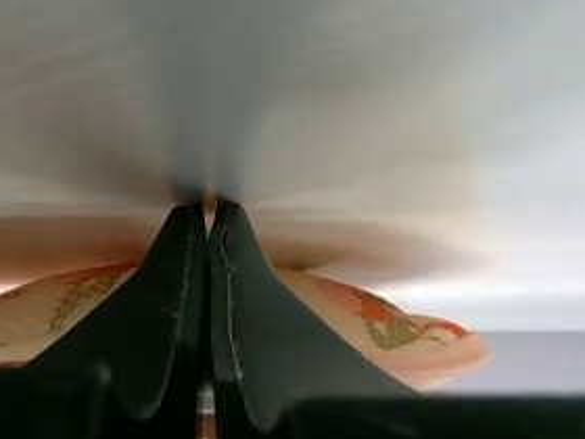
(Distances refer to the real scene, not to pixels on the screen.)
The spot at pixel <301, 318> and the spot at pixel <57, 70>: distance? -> 3.8 cm
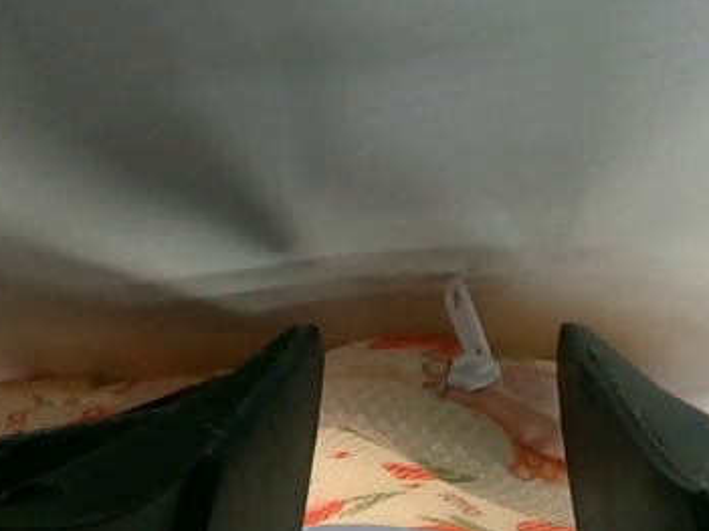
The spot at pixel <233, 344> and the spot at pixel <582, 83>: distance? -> 15.4 cm
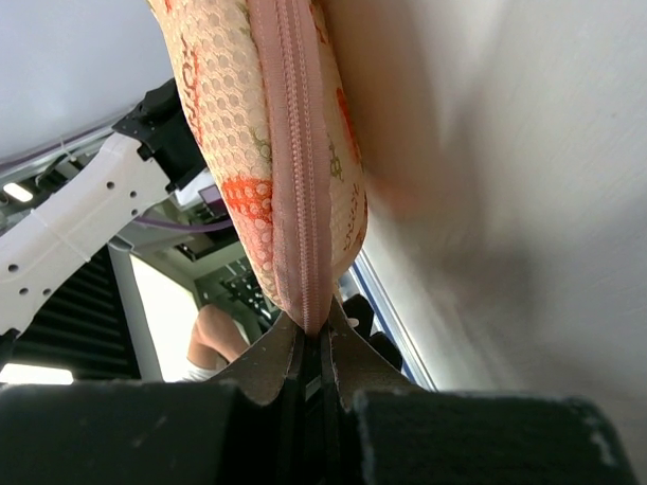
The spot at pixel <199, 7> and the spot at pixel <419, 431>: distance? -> 8.5 cm
